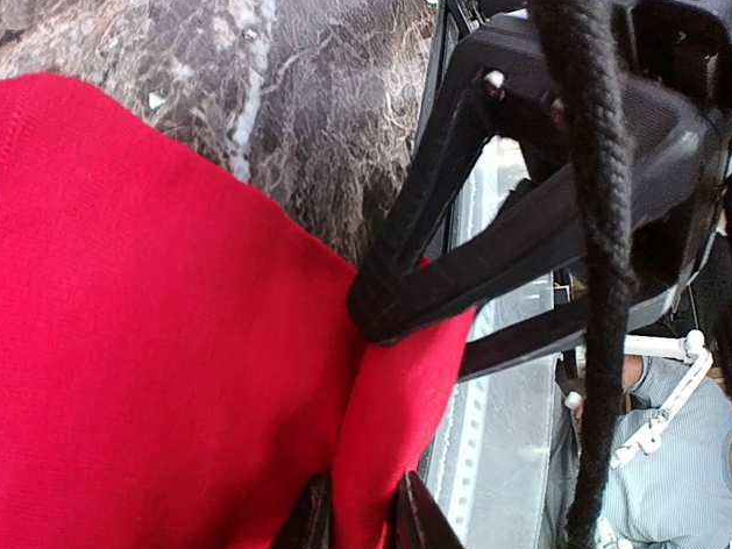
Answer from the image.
### How far would I have to move to get from point column 526, row 40 to point column 340, row 218 in a straight line, in inches? Round it. Just the number.
3

### Find the distance between point column 489, row 270 and the camera. Measure in inches. Round it. Just the number.
3

### What distance separates point column 340, row 218 from the camera, in inches? Round it. Just the number.
5

### I'd like the distance from the camera to point column 244, row 314. Measure in inches. Round it. Just the number.
3

### From where this photo was taken, how far away is point column 504, row 275, in inches? Round it. Just the number.
3

### How far does the camera sit from point column 526, row 40, in inches? Round it. Just the number.
3

